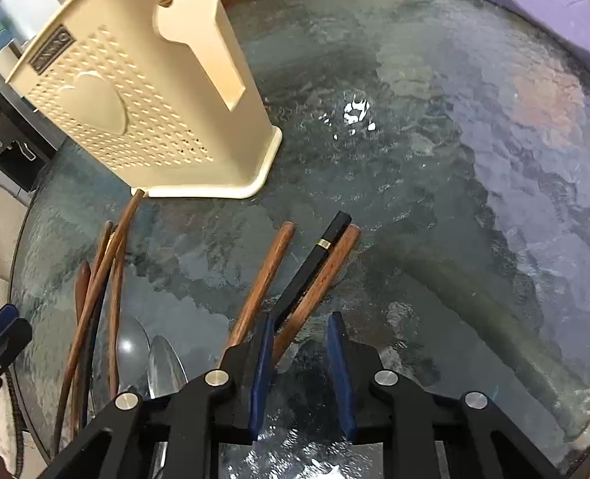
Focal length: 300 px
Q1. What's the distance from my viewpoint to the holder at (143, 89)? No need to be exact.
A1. Maybe 12 centimeters.

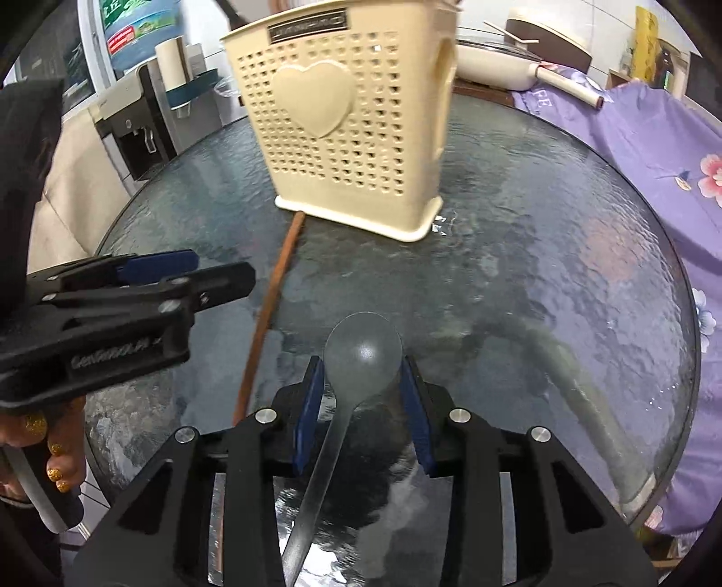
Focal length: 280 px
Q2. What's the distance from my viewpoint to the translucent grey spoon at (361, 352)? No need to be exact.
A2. Maybe 13 centimeters.

